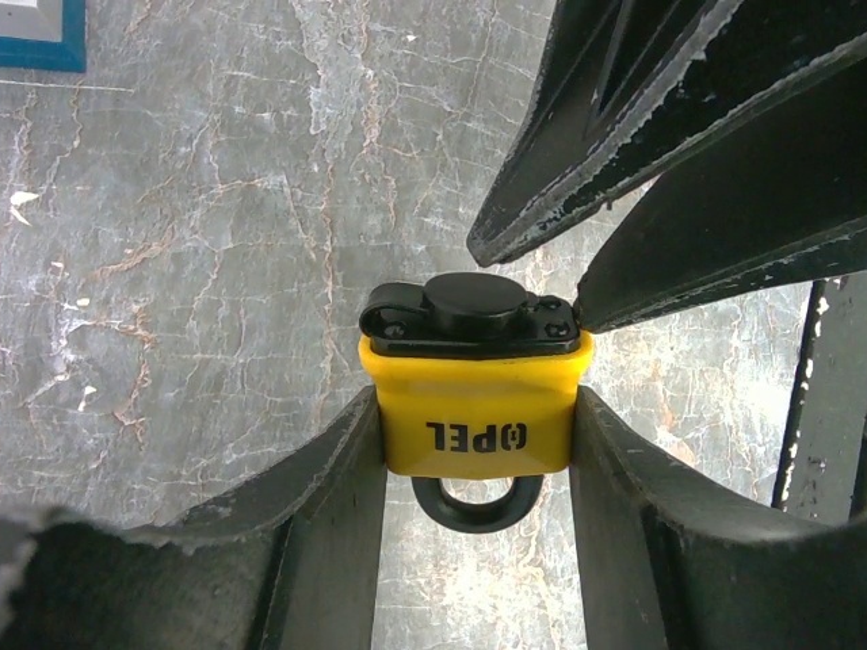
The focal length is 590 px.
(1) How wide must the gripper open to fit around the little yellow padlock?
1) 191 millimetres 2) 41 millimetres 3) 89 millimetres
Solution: 2
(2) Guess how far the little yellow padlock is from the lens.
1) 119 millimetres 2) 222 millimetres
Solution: 1
